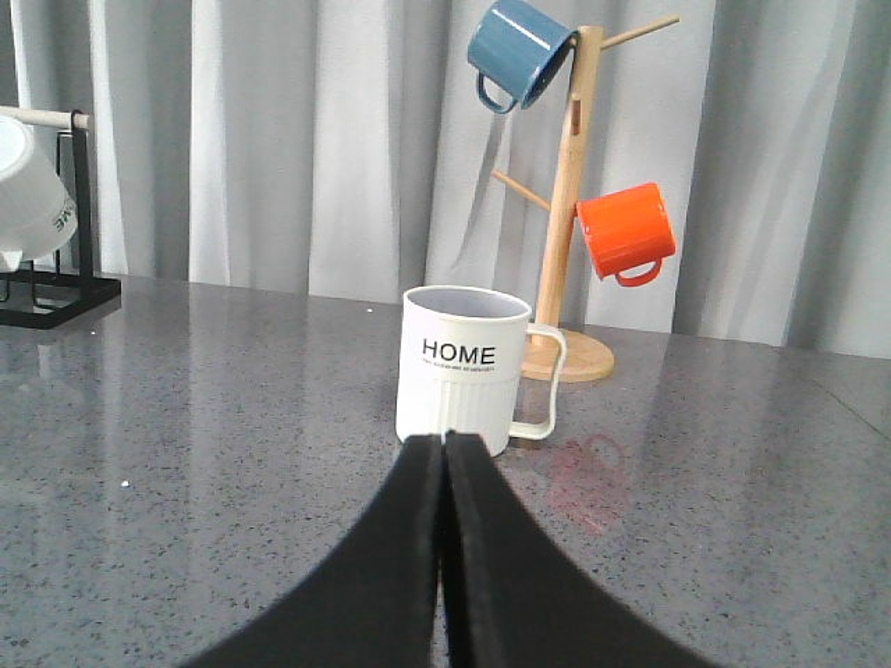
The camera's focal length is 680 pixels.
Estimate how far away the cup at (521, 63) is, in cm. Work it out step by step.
Actual size: about 7.3 cm
Endpoints: (473, 35), (549, 80)
Apparent size = sqrt((549 - 473)^2 + (80 - 35)^2) = 88 px
Distance = focal length * actual size / apparent size = 680 * 7.3 / 88 = 56.4 cm
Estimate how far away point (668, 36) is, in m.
0.67
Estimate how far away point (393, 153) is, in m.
0.74
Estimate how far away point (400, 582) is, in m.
0.07
